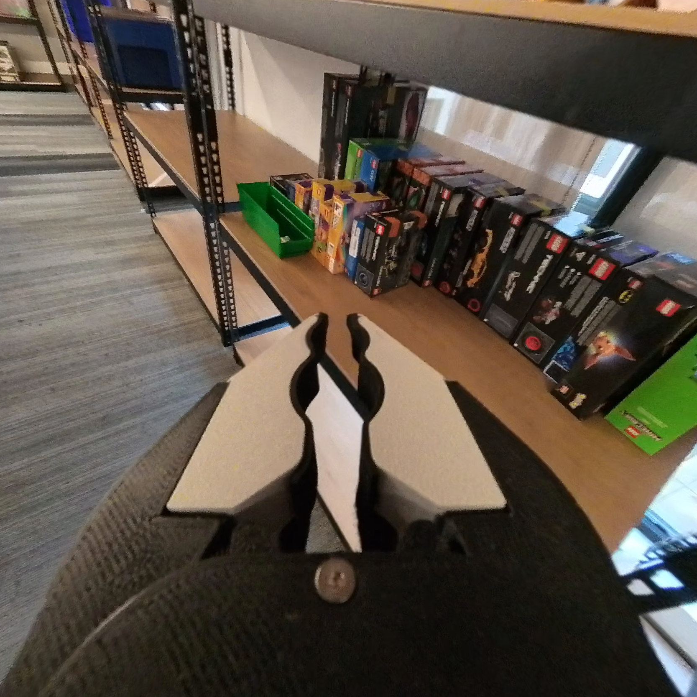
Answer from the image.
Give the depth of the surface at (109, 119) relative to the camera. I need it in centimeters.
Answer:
330.3 cm
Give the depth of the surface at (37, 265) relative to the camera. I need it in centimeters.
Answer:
177.4 cm
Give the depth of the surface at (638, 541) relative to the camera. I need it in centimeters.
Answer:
96.8 cm
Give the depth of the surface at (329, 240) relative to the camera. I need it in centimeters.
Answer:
86.3 cm
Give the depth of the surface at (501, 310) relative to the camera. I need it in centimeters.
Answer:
78.8 cm
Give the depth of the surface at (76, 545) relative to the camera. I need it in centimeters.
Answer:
5.8 cm
